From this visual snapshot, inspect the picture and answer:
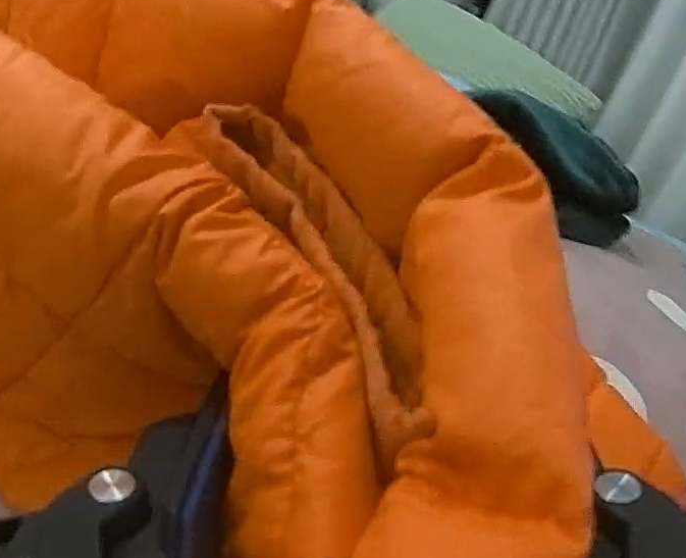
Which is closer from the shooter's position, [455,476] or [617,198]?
[455,476]

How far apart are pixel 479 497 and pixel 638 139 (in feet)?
4.249

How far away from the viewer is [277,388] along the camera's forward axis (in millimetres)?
89

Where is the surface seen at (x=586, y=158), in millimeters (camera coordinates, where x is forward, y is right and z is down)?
(602, 251, -120)

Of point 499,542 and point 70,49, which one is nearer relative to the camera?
point 499,542

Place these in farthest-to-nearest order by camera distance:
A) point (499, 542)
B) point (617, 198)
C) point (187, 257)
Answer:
1. point (617, 198)
2. point (187, 257)
3. point (499, 542)

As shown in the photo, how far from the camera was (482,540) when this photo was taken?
0.071 m

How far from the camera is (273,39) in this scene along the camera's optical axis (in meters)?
0.109

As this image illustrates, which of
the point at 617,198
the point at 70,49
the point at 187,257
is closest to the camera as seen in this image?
the point at 187,257

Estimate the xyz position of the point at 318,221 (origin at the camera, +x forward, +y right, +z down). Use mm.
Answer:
(104, -4, -9)

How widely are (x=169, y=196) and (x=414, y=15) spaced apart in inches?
51.95

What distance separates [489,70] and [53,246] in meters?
1.137

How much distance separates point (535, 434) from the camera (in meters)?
0.076

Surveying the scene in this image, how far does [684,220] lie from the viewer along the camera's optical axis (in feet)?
3.731

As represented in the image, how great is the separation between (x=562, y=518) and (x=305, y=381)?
4.0 centimetres

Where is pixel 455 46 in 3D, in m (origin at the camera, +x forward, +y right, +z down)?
(1.180, 0.225, -0.463)

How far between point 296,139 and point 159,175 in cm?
2.6

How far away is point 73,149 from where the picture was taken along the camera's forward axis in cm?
9.5

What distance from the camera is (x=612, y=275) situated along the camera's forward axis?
1.790 feet

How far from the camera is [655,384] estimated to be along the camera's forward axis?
0.415 meters

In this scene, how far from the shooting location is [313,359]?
0.090 metres

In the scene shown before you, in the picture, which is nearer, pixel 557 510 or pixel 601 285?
pixel 557 510
